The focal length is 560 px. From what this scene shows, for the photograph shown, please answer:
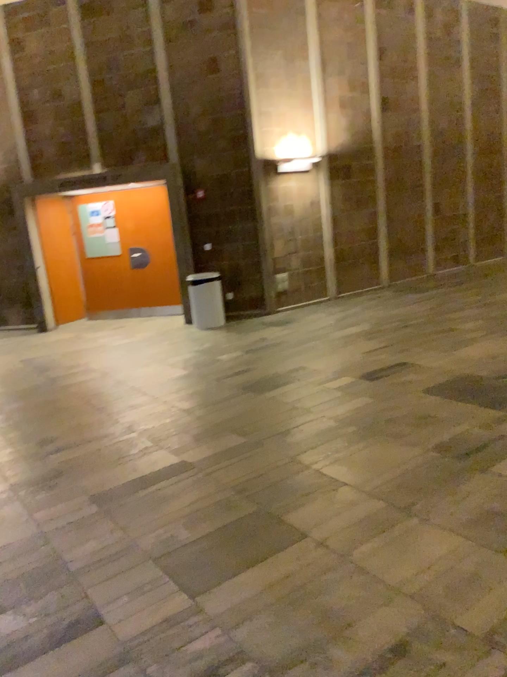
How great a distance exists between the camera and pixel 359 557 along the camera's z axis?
228 cm

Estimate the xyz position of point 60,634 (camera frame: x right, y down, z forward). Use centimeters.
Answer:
(-69, 110, 203)

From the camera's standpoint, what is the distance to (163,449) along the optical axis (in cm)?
359

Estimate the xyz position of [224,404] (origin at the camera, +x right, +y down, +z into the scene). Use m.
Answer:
(-0.21, 0.56, 4.32)

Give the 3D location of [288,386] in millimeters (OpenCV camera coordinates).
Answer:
(289, 447, 4562)

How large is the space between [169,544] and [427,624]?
114 cm

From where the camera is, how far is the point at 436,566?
2.18 m

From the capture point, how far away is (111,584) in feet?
7.46

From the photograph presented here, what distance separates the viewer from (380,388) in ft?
14.0

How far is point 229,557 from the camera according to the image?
7.77 ft

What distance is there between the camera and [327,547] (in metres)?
2.37

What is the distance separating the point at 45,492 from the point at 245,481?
3.76ft

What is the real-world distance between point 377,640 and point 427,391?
97.6 inches

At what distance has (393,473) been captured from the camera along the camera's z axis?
9.71 ft

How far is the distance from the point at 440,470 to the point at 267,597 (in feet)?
4.16

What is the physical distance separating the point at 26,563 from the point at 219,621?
101 cm

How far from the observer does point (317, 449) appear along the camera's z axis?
3.36 m
